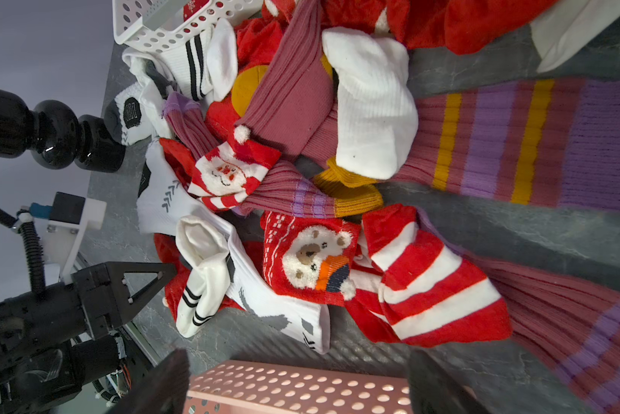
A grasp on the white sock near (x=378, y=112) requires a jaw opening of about 2.2 in.
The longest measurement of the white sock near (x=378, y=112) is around 4.3 in.
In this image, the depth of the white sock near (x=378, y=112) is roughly 8.0 in.
